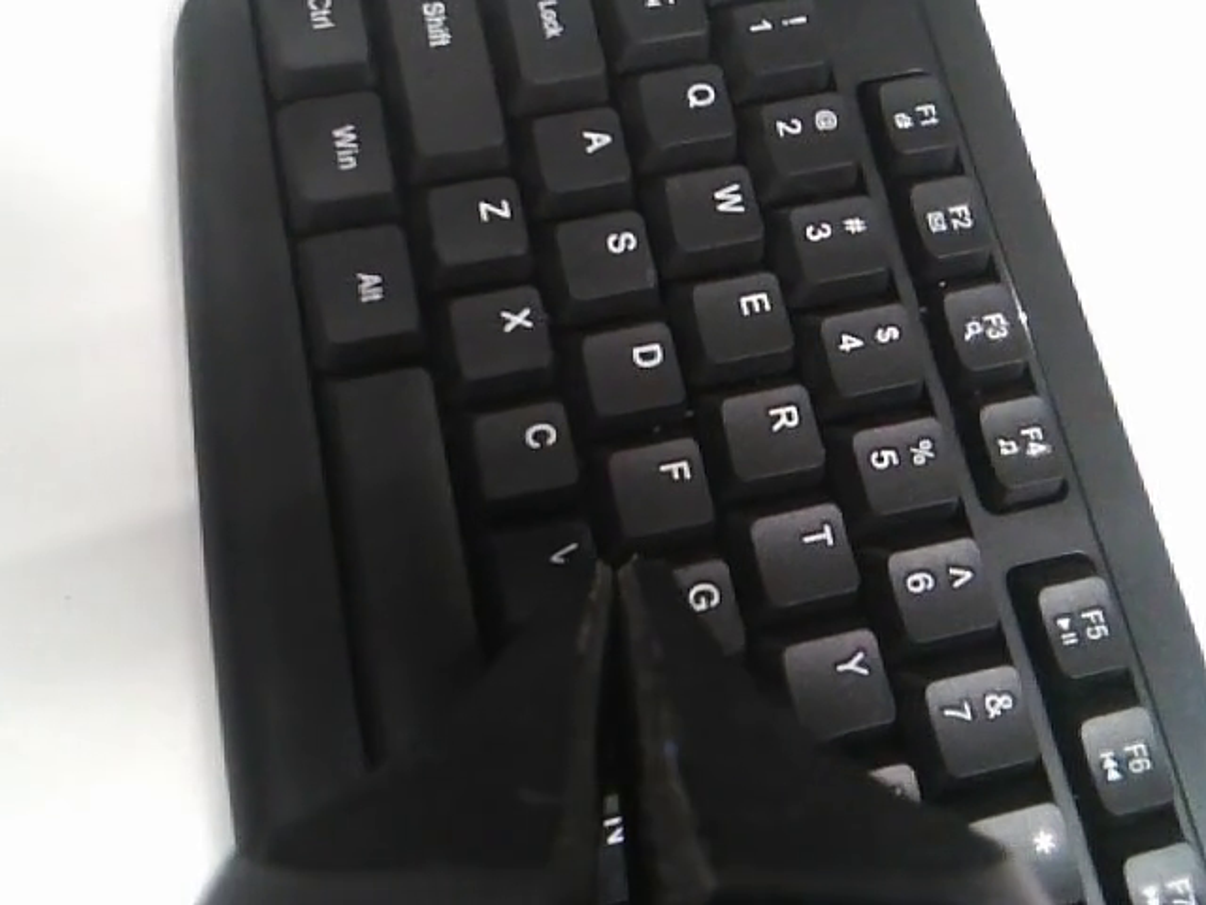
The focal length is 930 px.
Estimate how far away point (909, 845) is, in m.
0.056
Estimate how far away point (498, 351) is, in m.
0.144
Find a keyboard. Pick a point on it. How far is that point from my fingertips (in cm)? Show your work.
Where the fingertips would meet: at (613, 676), depth ≈ 12.0 cm
Keyboard: at (568, 283), depth ≈ 14.7 cm
Forward = object depth - fingertip depth = 14.7 - 12.0 = 2.7 cm
Right of the fingertips ≈ -0.7 cm
Down from the fingertips ≈ -5.5 cm
Straight-line distance = √(forward² + right² + down²) = √(2.7² + (-0.7)² + (-5.5)²) = 6.2 cm
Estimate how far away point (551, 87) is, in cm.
15.5
